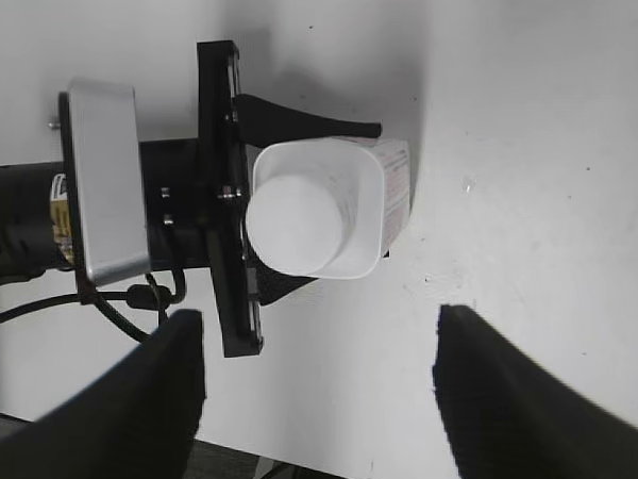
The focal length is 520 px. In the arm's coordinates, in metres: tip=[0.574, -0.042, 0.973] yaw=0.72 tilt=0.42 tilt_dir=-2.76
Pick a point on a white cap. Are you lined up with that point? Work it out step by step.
White cap: pixel (294, 217)
Where the gripper would land: (448, 191)
Error right in the image ≈ -0.036 m
Error up in the image ≈ 0.013 m (measured in the arm's xy plane; from this camera angle, the point appears below the landing spot)
Image right, in the arm's axes = (cos(yaw), sin(yaw)) = (cos(0.72), sin(0.72)) = (0.752, 0.659)
Image up, in the arm's axes = (-sin(yaw), cos(yaw)) = (-0.659, 0.752)
Move = error right * image right + error up * image up = -0.036 * (0.752, 0.659) + 0.013 * (-0.659, 0.752) = (-0.036, -0.014) m
New position = tip + move = (0.574, -0.042) + (-0.036, -0.014) = (0.538, -0.056) m
Distance to move = sqrt((-0.036)^2 + (-0.014)^2) = 0.039 m
Lined up (within 0.02 m)? 0.039 >= 0.02, so no
